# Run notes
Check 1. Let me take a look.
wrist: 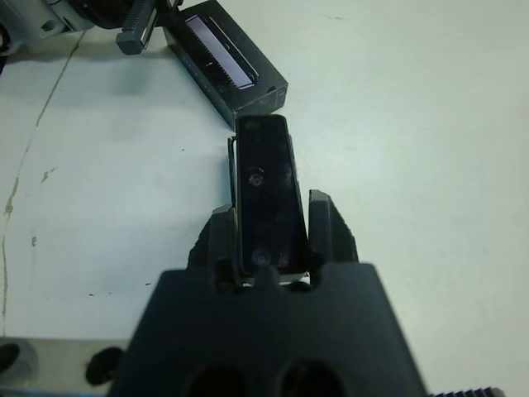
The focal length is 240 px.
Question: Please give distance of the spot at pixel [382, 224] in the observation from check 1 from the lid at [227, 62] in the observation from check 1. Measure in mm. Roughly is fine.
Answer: approximately 183 millimeters

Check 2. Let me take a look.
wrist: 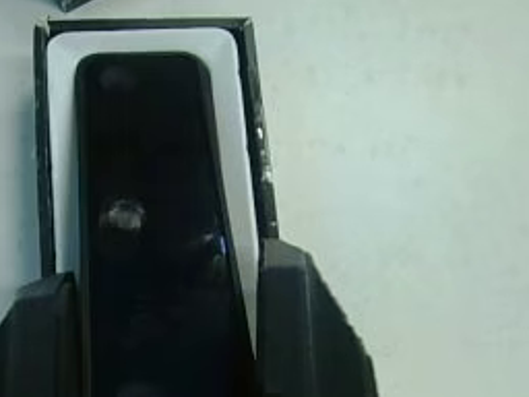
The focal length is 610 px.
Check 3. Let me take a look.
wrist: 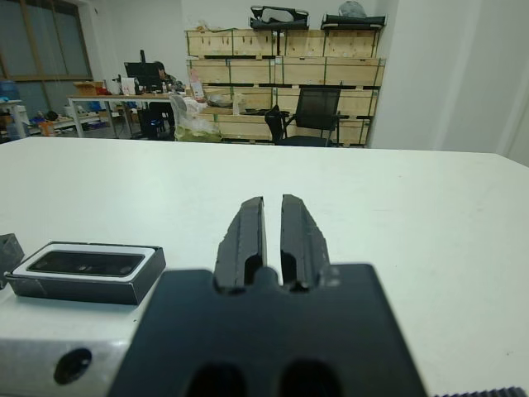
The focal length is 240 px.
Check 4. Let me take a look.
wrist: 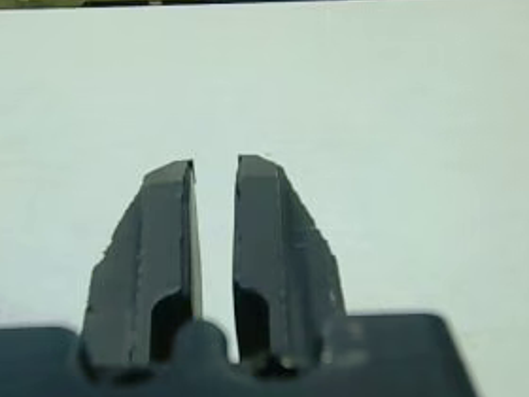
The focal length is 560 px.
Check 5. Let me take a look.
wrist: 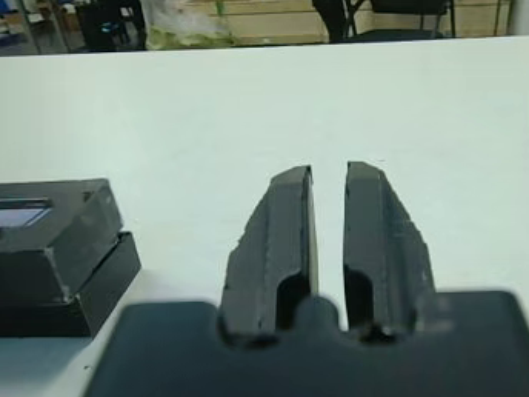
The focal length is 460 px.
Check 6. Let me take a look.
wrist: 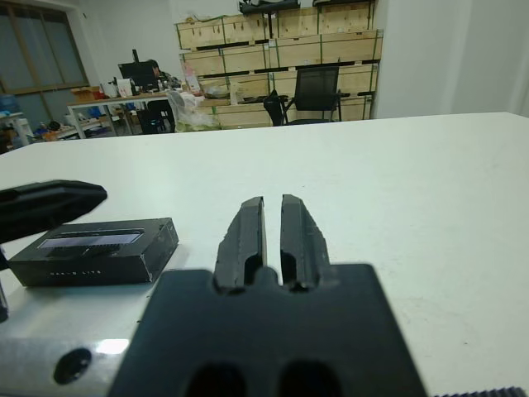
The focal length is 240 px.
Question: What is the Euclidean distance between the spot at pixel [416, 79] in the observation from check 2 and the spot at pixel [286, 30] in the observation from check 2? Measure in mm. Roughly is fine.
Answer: approximately 37 millimeters

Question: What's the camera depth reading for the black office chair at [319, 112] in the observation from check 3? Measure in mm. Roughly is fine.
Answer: approximately 2365 millimeters

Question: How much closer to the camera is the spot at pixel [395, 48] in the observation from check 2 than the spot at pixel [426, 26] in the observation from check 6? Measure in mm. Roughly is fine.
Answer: 1862 millimeters

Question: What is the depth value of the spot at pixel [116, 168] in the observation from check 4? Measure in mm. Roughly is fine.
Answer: approximately 305 millimeters

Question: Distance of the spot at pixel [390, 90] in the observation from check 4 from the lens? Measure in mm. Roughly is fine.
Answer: approximately 412 millimeters

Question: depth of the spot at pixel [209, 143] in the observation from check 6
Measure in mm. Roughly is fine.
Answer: approximately 571 millimeters

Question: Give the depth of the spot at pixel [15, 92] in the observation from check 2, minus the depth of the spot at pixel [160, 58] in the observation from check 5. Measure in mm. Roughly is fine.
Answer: -548 millimeters

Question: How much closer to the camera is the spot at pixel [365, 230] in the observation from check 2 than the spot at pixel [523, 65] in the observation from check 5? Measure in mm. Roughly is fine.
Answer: 320 millimeters

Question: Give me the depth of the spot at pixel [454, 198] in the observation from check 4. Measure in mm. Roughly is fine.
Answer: approximately 281 millimeters

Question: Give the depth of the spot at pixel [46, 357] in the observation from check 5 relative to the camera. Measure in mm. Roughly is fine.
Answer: approximately 195 millimeters

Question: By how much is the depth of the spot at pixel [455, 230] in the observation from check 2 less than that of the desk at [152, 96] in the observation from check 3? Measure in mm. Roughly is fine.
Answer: 3113 millimeters

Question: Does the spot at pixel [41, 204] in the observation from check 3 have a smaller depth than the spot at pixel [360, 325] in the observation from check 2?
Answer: no

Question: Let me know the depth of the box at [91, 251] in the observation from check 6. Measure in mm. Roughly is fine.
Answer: approximately 186 millimeters

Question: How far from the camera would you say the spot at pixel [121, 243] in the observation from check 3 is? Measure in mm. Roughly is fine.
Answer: approximately 262 millimeters

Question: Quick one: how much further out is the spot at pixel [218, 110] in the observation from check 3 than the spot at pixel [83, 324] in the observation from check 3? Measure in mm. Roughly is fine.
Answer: approximately 2612 millimeters

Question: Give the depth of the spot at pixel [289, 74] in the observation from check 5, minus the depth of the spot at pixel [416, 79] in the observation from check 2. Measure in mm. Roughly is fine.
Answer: 366 millimeters

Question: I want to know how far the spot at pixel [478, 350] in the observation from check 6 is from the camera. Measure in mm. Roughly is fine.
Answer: approximately 125 millimeters

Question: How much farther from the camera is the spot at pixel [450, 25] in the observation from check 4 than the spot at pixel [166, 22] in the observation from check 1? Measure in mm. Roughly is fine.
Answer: 356 millimeters

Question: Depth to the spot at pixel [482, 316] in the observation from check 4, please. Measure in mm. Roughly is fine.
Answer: approximately 210 millimeters

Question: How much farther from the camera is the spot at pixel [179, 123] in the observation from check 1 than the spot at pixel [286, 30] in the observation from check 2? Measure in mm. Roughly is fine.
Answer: 33 millimeters

